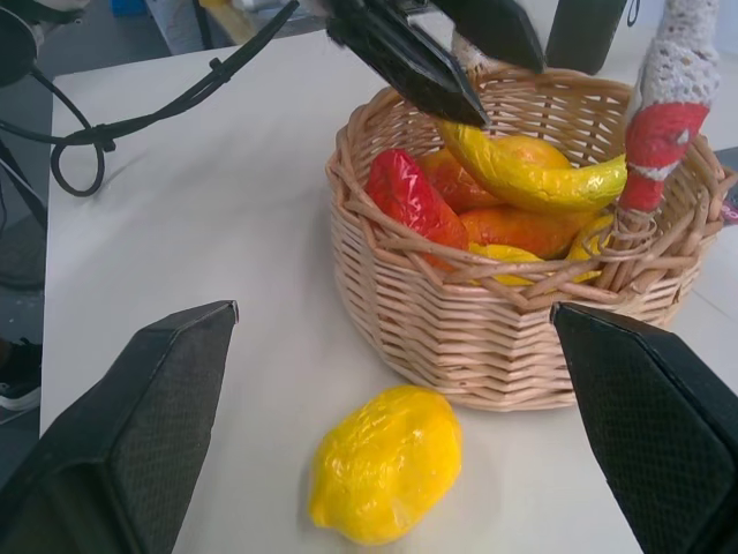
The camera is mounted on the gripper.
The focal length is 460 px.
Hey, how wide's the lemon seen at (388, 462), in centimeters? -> 4.8
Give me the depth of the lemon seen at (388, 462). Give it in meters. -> 0.176
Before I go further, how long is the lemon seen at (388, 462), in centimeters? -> 7.1
